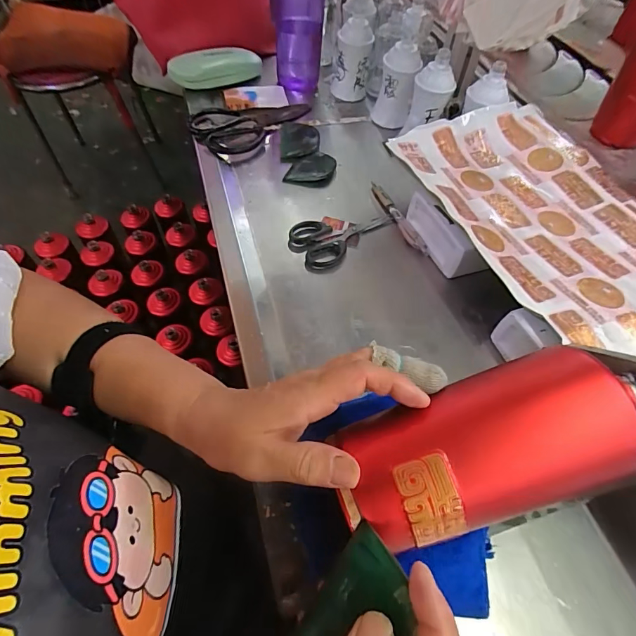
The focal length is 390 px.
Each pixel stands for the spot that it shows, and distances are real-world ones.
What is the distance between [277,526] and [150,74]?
203.9 cm

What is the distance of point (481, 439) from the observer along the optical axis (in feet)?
0.731

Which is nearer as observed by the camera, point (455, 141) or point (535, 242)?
point (535, 242)

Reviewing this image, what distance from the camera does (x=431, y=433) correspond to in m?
0.225

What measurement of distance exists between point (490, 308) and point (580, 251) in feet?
0.348

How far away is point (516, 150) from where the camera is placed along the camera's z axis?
0.508 meters

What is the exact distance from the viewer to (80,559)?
19.4 cm

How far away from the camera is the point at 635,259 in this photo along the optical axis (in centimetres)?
40.4

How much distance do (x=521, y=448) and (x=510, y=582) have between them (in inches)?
5.05

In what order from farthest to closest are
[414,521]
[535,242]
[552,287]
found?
1. [535,242]
2. [552,287]
3. [414,521]

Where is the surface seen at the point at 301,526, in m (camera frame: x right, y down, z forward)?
(-0.012, 0.149, 0.274)

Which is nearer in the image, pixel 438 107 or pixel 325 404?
pixel 325 404

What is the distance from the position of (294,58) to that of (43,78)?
0.923 metres

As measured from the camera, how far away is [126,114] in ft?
4.490

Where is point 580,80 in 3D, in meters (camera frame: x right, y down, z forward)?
(0.438, -0.394, 0.667)

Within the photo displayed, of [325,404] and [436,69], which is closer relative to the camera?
[325,404]

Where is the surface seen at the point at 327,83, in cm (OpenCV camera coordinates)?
(1.6, -39.9, 68.4)

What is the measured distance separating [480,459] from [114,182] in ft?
5.587

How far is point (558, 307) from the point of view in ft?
1.149

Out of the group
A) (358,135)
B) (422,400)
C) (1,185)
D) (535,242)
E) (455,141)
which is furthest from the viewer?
(1,185)

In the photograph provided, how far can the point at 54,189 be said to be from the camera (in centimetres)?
146.8

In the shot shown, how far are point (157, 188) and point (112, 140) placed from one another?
0.957 feet

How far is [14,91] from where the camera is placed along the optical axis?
116.6 centimetres
